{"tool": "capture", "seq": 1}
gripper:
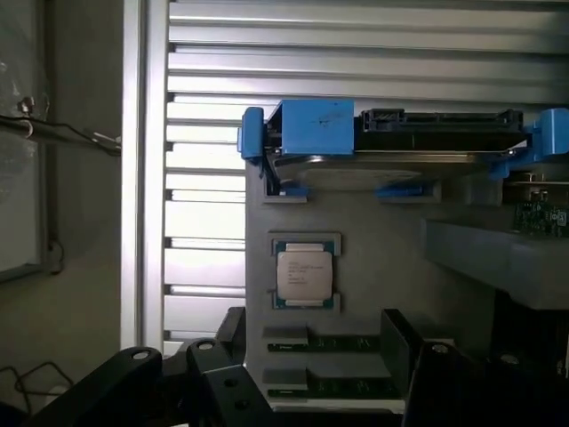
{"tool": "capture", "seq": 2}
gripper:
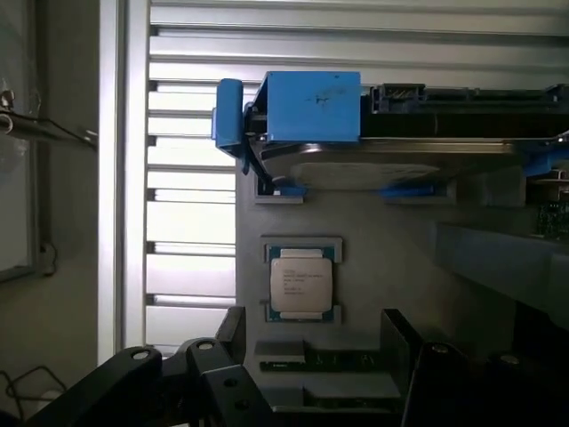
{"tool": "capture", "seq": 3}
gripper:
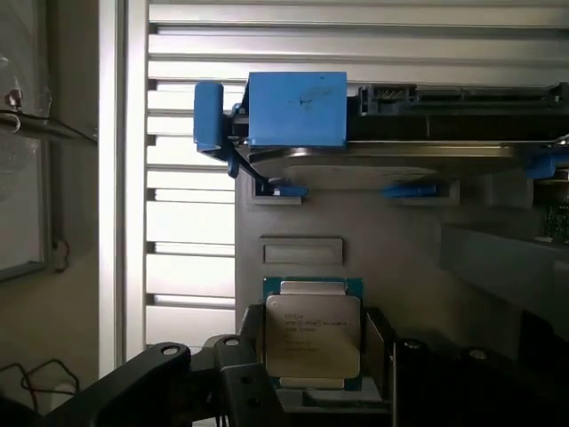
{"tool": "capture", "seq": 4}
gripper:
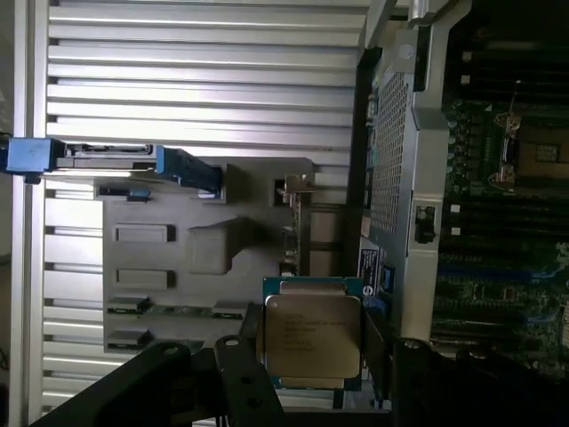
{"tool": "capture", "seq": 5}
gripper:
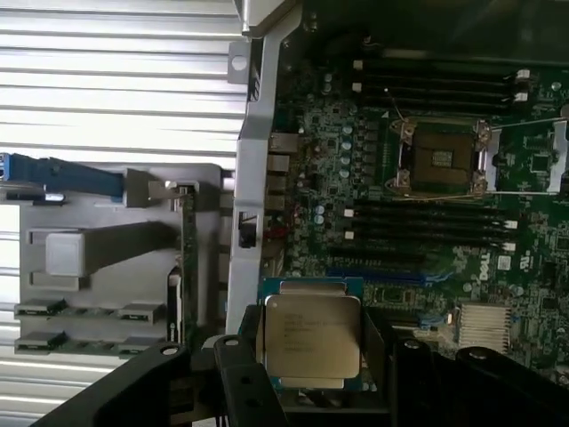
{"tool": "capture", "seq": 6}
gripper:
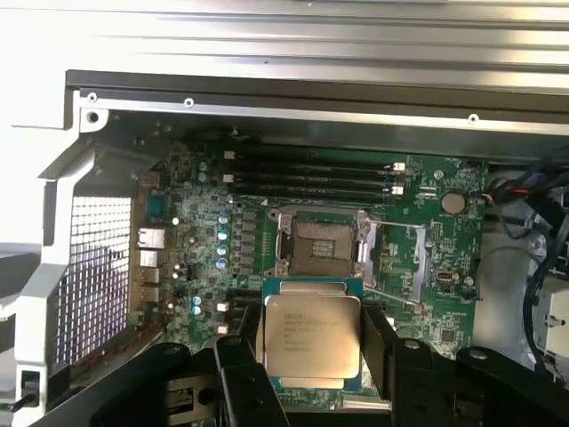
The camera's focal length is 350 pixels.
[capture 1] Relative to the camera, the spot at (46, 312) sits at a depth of 1121 mm.
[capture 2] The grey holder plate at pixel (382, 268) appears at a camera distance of 250 mm.
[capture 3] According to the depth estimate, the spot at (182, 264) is 259 mm from the camera.
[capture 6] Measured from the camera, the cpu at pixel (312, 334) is 143 mm away.
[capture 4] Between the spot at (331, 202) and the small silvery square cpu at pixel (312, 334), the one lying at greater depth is the spot at (331, 202).
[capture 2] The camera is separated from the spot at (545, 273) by 134 mm.
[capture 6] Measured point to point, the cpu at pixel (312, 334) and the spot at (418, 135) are 161 mm apart.
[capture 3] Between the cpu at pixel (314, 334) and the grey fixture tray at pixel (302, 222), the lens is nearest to the cpu.
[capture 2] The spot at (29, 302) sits 1090 mm from the camera.
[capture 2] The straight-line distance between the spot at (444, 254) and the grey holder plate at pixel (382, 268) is 42 mm.
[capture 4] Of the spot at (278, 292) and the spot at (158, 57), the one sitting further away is the spot at (158, 57).
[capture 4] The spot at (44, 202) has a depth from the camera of 372 mm.
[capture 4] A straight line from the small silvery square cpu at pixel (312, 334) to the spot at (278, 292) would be 22 mm long.
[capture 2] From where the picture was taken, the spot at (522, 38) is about 248 mm away.
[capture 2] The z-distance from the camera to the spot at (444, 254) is 235 mm.
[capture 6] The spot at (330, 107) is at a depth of 171 mm.
